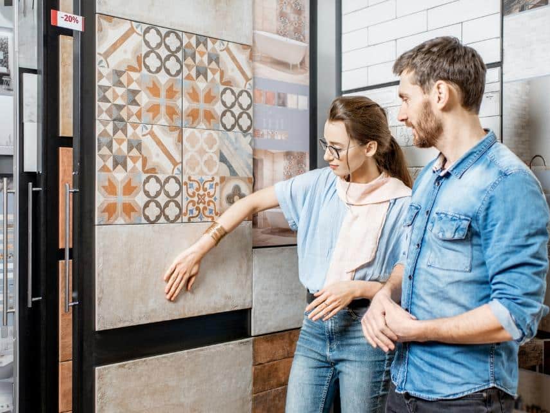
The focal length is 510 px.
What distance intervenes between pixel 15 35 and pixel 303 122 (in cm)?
129

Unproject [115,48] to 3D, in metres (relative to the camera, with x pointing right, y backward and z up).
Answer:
(-0.59, -1.87, 0.58)

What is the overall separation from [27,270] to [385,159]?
1482 mm

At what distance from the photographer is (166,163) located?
2.00 m

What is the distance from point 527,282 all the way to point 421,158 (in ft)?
3.87

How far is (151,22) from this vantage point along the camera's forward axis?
1.95 m

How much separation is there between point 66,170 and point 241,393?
3.98 feet

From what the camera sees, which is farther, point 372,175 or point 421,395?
point 372,175

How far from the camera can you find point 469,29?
6.78ft

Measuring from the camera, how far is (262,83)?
2330mm

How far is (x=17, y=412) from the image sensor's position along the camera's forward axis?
1.98m

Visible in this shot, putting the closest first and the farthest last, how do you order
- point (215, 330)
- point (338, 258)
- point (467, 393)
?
point (467, 393) < point (338, 258) < point (215, 330)

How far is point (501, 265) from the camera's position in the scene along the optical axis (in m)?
1.14

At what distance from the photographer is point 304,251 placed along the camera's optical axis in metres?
1.94

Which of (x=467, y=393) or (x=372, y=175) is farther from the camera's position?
(x=372, y=175)

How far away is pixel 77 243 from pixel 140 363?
0.53 m

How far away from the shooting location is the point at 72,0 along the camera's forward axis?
6.12 feet

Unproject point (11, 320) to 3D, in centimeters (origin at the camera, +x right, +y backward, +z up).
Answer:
(-101, -195, -44)

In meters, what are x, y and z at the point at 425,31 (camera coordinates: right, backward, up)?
(0.65, -2.22, 0.76)

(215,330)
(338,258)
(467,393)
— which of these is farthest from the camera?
(215,330)

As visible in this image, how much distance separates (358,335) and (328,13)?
1639mm

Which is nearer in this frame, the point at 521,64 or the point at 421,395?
the point at 421,395

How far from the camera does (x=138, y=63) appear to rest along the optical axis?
1924 mm
